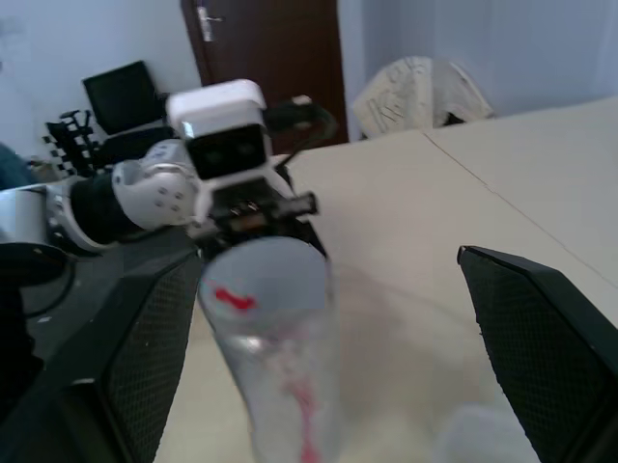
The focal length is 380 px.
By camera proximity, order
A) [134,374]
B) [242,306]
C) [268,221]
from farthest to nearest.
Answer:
1. [268,221]
2. [242,306]
3. [134,374]

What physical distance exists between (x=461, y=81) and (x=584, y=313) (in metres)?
1.30

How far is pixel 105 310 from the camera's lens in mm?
66

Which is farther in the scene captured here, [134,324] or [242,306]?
[242,306]

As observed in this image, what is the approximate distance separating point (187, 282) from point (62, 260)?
27.6 cm

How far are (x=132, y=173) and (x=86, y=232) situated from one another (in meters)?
0.06

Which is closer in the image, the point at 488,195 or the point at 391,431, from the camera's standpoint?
the point at 391,431

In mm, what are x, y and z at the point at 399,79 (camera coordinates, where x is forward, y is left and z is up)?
(1375, -346, 551)

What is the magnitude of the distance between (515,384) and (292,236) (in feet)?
0.53

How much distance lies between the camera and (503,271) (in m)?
0.08

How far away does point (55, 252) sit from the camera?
0.30m

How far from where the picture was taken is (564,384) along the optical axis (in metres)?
0.06

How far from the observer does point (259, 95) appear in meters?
0.20

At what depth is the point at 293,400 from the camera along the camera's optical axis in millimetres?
158

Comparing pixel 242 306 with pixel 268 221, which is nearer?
pixel 242 306

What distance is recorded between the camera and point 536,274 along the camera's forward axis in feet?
0.24

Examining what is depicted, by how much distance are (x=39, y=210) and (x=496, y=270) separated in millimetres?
330

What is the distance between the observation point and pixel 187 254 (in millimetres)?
93

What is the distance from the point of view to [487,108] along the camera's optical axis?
44.44 inches

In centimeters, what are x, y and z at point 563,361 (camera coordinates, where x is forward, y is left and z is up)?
(6.3, -4.3, -2.2)

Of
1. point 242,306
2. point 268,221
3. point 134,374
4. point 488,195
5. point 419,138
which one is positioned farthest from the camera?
point 419,138

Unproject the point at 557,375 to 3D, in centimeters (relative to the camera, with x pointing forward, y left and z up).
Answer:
(6.5, -4.3, -2.5)

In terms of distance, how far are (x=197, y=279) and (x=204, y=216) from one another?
0.460 ft
